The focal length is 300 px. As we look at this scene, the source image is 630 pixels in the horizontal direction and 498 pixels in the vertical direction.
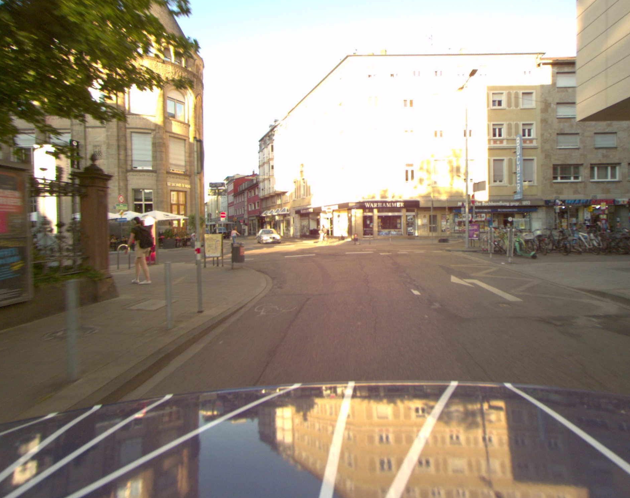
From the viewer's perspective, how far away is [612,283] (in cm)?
656

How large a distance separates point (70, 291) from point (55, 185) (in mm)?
2084

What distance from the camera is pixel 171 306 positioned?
21.9 feet

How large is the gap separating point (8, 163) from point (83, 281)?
2.31 m

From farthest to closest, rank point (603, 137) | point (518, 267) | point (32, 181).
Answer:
point (603, 137) > point (518, 267) > point (32, 181)

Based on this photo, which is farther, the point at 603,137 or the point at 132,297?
the point at 603,137

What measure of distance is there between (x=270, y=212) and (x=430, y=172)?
93.9ft

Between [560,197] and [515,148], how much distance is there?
6.36 metres

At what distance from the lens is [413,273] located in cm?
964

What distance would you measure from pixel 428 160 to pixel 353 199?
8.34 metres

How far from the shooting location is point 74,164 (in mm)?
6247

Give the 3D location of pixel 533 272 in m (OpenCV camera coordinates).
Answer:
(6.73, 0.73, 8.61)

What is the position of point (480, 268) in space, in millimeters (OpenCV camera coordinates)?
(5764, 672, 9888)

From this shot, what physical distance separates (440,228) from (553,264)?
18.9 metres

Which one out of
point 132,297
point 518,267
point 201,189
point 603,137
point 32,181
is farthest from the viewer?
point 201,189

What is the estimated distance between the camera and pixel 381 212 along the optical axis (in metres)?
33.4

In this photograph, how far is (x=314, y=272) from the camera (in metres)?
10.8

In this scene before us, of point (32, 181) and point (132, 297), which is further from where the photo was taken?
point (132, 297)

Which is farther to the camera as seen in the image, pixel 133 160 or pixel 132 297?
pixel 133 160

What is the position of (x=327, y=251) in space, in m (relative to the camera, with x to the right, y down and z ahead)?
(0.89, 0.08, 18.33)

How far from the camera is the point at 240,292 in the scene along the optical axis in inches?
321

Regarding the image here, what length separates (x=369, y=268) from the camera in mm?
11058

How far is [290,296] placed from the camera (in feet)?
24.6
